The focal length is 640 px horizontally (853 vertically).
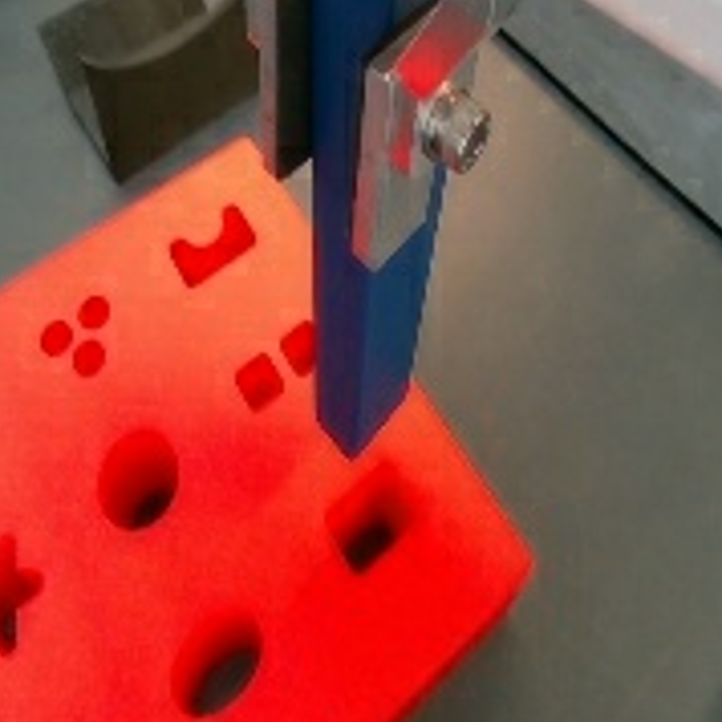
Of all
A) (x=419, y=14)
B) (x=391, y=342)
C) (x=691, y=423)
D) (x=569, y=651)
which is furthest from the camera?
(x=691, y=423)

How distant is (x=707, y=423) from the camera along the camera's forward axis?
1.166 ft

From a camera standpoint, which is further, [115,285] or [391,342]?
[115,285]

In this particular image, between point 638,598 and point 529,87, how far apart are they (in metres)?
0.272

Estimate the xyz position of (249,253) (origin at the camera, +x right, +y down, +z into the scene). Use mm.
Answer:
(-58, -42, 324)

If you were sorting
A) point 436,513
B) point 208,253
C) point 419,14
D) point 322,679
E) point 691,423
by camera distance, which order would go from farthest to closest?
point 691,423
point 208,253
point 436,513
point 322,679
point 419,14

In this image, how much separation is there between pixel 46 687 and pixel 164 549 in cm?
5.7

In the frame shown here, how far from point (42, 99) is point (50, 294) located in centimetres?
19.1

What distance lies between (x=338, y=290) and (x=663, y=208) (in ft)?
1.042

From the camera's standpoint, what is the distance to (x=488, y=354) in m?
0.367

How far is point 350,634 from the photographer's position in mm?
252

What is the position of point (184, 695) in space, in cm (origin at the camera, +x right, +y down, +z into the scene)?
(-7.1, 10.0, 25.4)

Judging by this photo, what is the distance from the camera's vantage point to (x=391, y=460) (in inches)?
11.10

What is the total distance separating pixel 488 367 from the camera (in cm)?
36.3

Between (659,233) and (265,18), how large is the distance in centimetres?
35.2

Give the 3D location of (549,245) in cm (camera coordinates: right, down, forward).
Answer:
(11.5, -5.4, 40.1)

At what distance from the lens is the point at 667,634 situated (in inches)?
12.18

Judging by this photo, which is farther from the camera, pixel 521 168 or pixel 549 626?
pixel 521 168

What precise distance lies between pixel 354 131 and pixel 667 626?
0.260 metres

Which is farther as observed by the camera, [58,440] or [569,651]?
[569,651]

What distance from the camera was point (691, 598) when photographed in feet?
1.040

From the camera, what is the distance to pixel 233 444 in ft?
0.920

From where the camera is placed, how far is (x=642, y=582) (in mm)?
319
